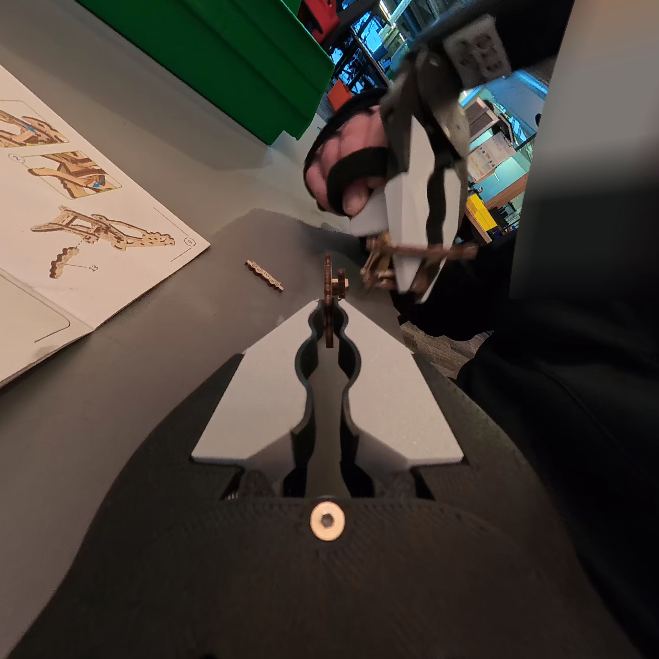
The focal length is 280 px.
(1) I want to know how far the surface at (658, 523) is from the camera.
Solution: 15.3 centimeters
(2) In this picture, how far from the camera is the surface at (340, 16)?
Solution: 179.6 centimeters
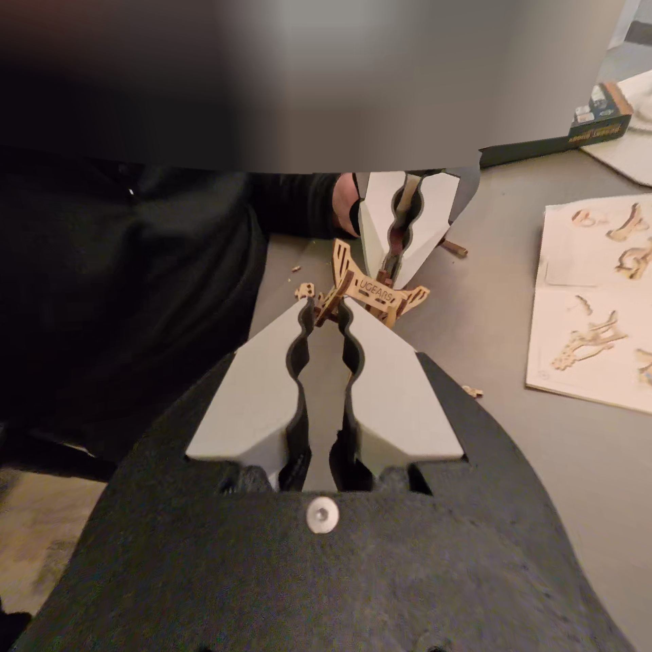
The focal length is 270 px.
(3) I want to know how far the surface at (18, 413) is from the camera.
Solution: 22.2 centimeters
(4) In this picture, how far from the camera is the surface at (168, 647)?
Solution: 3.6 centimeters
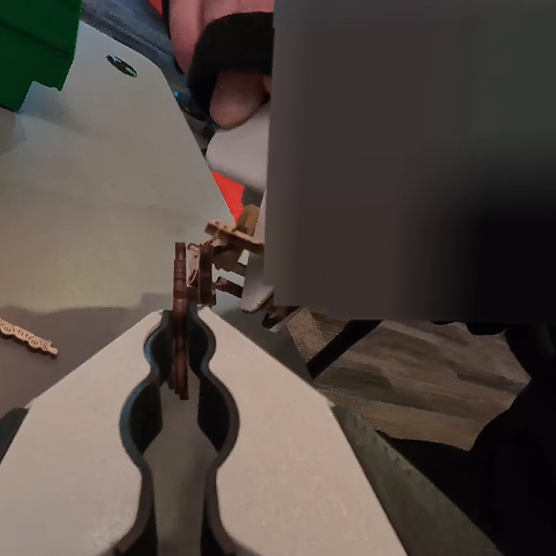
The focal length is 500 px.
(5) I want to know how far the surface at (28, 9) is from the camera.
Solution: 29.2 centimeters
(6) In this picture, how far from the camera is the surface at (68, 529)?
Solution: 6.1 centimeters
